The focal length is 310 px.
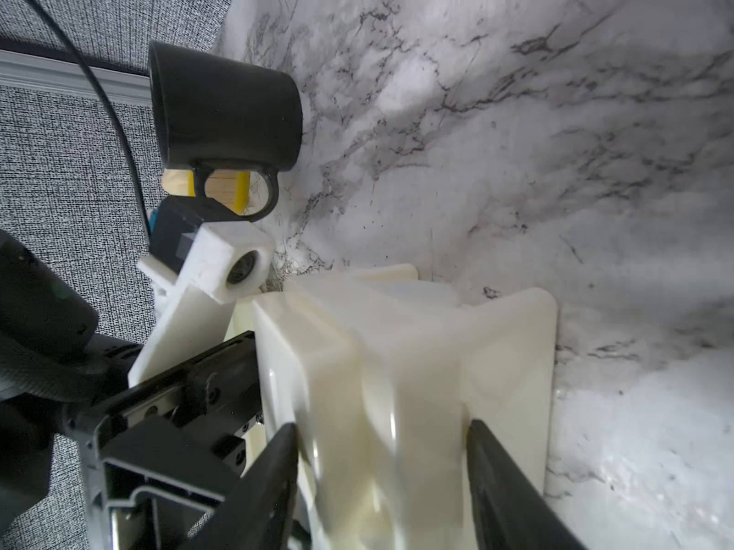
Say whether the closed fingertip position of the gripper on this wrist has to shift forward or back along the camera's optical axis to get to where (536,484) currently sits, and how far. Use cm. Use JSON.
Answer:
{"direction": "forward", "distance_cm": 2.8}

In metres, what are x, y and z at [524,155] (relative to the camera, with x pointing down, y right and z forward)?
(-0.044, 0.062, 0.117)

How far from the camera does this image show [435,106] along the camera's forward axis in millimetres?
149

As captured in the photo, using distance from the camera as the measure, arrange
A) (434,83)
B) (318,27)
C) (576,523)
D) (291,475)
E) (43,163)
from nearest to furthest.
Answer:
(291,475) < (576,523) < (434,83) < (318,27) < (43,163)

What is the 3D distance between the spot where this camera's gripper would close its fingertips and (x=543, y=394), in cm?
6.5

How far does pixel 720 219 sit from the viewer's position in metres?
0.08

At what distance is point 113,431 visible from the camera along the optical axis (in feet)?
0.49

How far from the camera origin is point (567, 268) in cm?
11.1

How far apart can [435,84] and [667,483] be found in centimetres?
17.1

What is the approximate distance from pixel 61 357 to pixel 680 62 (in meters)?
0.27

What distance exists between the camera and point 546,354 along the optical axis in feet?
0.37

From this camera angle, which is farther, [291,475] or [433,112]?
[433,112]

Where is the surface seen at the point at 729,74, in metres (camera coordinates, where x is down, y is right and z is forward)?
(-0.048, 0.093, 0.073)

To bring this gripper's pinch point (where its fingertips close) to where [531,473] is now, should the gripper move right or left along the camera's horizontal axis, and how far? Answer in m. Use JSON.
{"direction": "right", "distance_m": 0.059}

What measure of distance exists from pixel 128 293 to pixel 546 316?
798mm

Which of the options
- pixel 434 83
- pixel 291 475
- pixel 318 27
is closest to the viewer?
pixel 291 475

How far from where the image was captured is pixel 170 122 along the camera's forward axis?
222 mm

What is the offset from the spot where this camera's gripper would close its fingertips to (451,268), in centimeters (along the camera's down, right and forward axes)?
(-5.2, 3.7, 5.9)

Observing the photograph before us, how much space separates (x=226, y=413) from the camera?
6.81 inches

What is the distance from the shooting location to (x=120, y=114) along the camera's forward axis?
2.058 feet

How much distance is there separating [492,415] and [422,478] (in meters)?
0.03

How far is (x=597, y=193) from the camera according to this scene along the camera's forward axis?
9.9cm

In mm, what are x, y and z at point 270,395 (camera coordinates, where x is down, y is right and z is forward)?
(44, -37, 124)

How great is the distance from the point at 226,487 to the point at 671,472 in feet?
0.51

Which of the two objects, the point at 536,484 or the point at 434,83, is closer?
the point at 536,484

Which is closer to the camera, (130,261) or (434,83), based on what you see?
(434,83)

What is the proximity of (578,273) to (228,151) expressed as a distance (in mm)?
251
